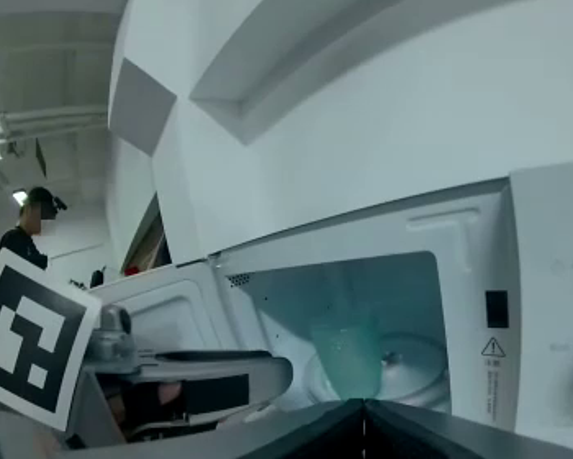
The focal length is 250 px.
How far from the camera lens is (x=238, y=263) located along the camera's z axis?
290mm

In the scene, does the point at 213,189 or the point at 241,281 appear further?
the point at 213,189

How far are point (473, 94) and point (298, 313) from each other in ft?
1.504

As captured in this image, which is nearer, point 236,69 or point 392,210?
point 392,210

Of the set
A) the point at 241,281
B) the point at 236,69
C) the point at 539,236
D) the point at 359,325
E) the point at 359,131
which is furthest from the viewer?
the point at 236,69

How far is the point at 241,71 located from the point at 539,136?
0.675m

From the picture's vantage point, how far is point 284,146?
64.5cm

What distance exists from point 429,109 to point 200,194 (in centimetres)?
56.1

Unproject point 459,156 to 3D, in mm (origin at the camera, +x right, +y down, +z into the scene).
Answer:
(255, -126, 321)

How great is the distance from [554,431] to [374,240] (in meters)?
0.141

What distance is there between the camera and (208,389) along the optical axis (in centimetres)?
11.7

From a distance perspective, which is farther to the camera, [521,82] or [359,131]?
[359,131]

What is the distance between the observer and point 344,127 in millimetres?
491

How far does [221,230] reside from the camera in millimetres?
690

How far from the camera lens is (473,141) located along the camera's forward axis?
0.986ft

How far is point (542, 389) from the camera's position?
0.158 ft

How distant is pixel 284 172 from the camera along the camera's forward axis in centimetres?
65.4

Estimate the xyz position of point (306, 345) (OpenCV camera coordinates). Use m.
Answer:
(0.027, 0.196, 0.399)

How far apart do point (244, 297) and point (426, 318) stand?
0.962 feet

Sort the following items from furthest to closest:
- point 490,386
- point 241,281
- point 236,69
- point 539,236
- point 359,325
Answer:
1. point 236,69
2. point 241,281
3. point 359,325
4. point 490,386
5. point 539,236

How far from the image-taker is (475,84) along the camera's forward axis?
0.288 m

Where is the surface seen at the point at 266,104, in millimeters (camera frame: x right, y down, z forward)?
(-68, -340, 685)

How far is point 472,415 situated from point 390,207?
0.148m
